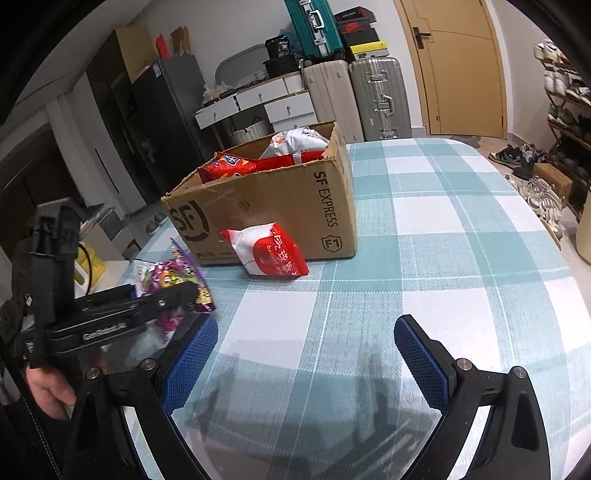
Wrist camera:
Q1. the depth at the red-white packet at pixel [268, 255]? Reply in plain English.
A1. Along the camera's viewing axis, the red-white packet at pixel [268, 255] is 21.9 cm out.

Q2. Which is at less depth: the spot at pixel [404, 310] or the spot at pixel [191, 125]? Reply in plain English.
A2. Of the spot at pixel [404, 310] and the spot at pixel [191, 125], the lower depth value goes to the spot at pixel [404, 310].

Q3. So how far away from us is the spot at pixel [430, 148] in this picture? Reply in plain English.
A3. Judging by eye, the spot at pixel [430, 148] is 41.7 cm from the camera.

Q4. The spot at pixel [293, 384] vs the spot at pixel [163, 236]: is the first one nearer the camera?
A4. yes

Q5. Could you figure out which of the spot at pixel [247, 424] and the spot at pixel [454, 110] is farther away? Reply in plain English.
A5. Of the spot at pixel [247, 424] and the spot at pixel [454, 110], the one with the larger depth is the spot at pixel [454, 110].

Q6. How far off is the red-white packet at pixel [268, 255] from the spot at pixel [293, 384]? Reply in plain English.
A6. The estimated distance from the red-white packet at pixel [268, 255] to the spot at pixel [293, 384] is 12.2 cm.

